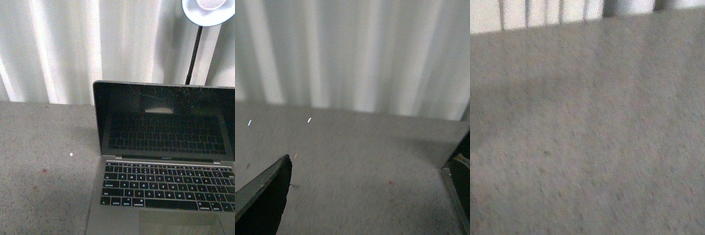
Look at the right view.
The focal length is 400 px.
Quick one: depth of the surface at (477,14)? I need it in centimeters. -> ~55.5 centimeters
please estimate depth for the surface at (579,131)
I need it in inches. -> ~17.5 inches
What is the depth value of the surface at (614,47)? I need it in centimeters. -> ~57.7 centimeters
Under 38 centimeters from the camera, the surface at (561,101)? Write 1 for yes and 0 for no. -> 0
